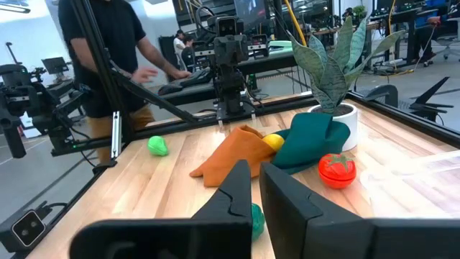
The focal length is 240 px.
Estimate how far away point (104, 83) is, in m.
0.701
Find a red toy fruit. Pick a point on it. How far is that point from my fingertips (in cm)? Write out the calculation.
Where the fingertips would meet: at (252, 172), depth ≈ 10.9 cm
Red toy fruit: at (336, 166), depth ≈ 35.2 cm
Forward = object depth - fingertip depth = 35.2 - 10.9 = 24.3 cm
Right of the fingertips ≈ 15.0 cm
Down from the fingertips ≈ 3.3 cm
Distance = sqrt(forward^2 + right^2 + down^2) = sqrt(24.3^2 + 15.0^2 + 3.3^2) = 28.7 cm
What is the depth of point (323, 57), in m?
0.431
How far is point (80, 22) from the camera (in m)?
0.633
